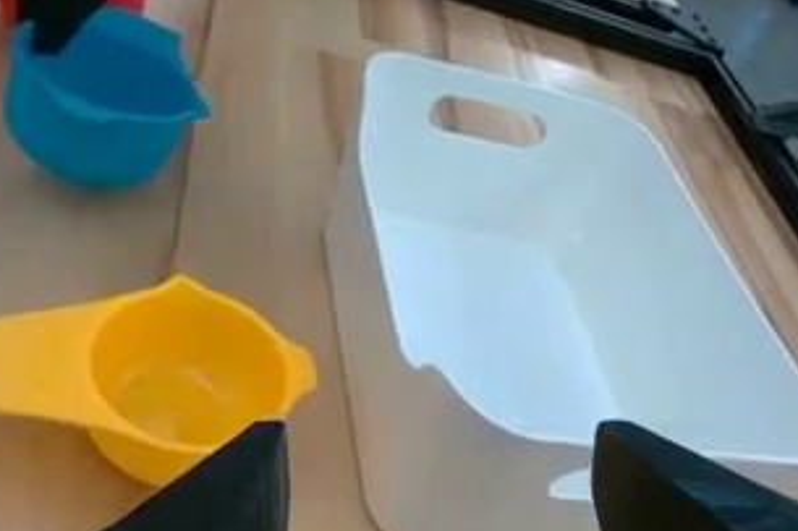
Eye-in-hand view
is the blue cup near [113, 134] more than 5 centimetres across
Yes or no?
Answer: Yes
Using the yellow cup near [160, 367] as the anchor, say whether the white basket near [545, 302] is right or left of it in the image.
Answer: Right
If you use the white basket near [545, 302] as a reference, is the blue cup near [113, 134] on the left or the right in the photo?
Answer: Left
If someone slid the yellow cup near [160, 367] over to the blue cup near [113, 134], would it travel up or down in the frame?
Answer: Up
